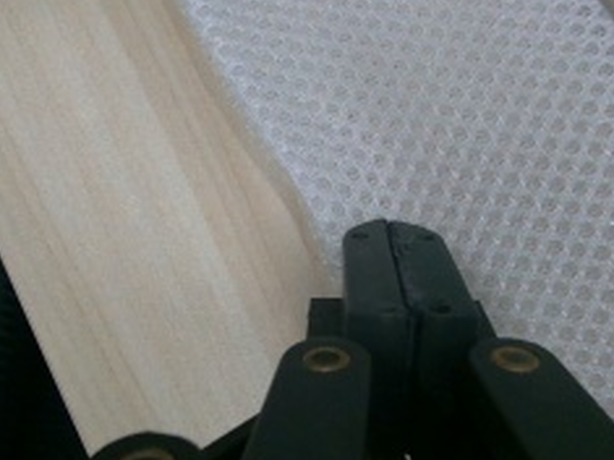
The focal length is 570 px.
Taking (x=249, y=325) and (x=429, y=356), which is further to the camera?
(x=249, y=325)

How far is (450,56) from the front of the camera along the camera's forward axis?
0.371ft

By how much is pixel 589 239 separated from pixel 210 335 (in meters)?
0.076

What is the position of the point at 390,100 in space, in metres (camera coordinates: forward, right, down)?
(0.114, 0.017, -0.026)

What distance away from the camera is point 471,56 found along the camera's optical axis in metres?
0.112

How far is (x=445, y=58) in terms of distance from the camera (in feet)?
0.371

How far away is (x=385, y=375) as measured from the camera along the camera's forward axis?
6.4 centimetres

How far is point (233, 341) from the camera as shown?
115mm

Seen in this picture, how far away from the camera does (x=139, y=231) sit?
0.120 metres

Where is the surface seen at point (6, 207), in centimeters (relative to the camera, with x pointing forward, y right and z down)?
(12.5, -6.4, -0.5)

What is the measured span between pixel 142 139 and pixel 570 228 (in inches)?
3.49

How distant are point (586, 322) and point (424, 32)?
65 mm

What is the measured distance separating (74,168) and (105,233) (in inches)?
0.63

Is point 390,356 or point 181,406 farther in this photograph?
point 181,406

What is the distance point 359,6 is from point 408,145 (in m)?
0.031

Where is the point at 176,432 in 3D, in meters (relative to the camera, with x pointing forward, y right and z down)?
(0.114, -0.026, 0.040)

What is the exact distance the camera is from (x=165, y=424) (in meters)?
0.115

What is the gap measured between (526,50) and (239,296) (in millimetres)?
75

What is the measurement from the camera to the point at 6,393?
0.141m

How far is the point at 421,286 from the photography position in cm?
7.2

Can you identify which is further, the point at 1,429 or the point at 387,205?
the point at 1,429

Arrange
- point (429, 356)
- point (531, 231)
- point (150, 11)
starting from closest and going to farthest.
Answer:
point (429, 356), point (531, 231), point (150, 11)

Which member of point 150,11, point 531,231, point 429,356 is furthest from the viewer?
point 150,11
